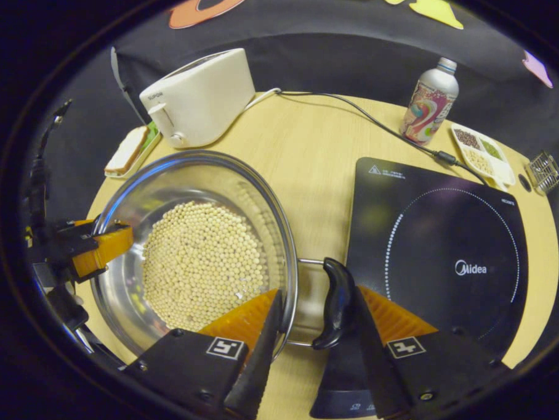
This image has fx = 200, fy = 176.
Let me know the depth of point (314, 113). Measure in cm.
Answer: About 34.8 cm.
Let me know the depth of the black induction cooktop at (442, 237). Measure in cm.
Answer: Close to 14.7 cm.
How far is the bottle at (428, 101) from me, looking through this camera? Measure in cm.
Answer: Close to 18.9 cm.
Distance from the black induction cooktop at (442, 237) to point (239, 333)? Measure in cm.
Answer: I get 19.9 cm.
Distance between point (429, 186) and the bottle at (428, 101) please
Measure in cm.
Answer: The distance is about 16.3 cm.
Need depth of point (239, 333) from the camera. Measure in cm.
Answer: It's roughly 8.3 cm from the lens.
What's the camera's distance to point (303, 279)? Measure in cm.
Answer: It's 19.6 cm away.
